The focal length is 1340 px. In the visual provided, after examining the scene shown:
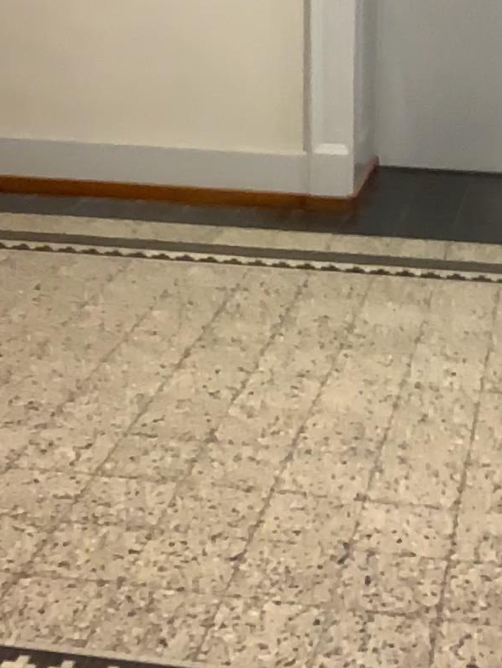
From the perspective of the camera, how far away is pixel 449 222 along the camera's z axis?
4.74 metres

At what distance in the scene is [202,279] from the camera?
4.23 meters

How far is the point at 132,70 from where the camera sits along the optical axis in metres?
4.94

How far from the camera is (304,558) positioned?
107 inches

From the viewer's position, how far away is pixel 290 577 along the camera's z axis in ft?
8.68

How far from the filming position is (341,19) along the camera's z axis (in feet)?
15.4

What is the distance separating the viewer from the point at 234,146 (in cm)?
495

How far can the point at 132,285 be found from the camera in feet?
13.7
